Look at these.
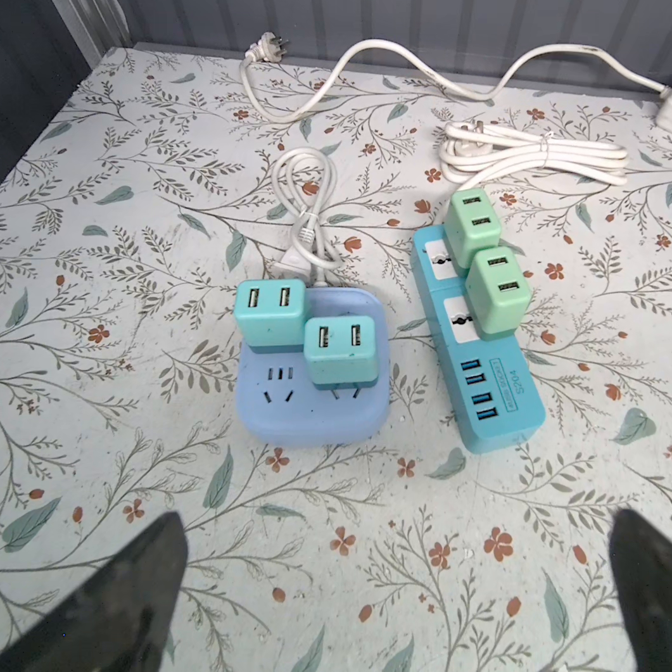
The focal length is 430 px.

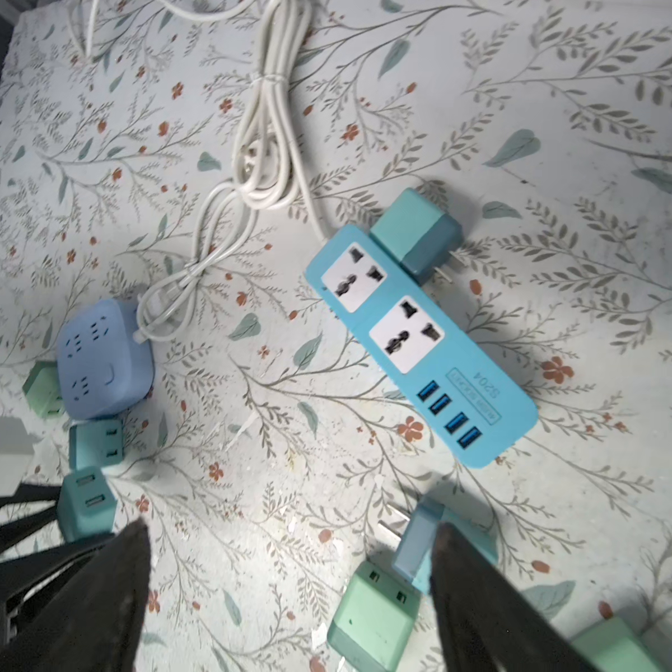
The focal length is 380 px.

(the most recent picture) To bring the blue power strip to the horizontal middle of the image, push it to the left.
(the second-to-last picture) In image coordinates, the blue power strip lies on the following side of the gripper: right.
